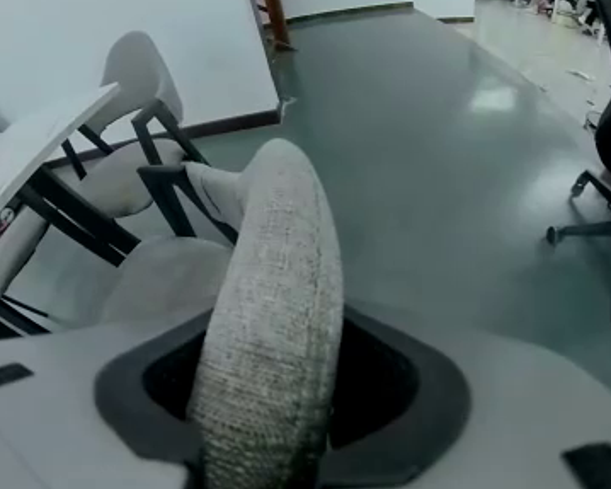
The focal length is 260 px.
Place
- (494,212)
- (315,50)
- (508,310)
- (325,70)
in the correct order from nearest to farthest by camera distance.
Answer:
1. (508,310)
2. (494,212)
3. (325,70)
4. (315,50)

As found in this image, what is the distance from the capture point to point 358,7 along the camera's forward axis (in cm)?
267.7

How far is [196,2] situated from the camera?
79.0 cm

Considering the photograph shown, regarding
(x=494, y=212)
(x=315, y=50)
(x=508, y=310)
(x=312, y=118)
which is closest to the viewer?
(x=508, y=310)

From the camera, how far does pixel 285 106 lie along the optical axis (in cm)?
152.8

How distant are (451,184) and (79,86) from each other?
7.210ft

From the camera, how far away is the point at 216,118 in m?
1.400

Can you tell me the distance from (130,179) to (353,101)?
53.59 inches

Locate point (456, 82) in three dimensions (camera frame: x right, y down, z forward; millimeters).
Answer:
(1082, -1038, 1389)

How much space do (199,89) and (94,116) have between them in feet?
2.238

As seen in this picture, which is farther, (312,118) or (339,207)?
(312,118)

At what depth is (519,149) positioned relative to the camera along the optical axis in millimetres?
1011

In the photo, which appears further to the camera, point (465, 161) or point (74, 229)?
point (465, 161)

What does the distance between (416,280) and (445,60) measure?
1900 mm

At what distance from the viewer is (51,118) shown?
34.2 centimetres

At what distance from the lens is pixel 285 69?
189.4cm

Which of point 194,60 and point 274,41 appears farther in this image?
point 274,41

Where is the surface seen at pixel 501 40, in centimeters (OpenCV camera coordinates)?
(246.5, -223.6, 201.6)

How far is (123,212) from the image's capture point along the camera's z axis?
591 millimetres

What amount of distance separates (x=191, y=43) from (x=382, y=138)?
3.727 ft

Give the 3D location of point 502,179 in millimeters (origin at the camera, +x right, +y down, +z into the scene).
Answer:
(867, -230, 952)

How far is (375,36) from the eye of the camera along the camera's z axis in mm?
2057

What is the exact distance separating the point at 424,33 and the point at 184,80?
2.512 metres
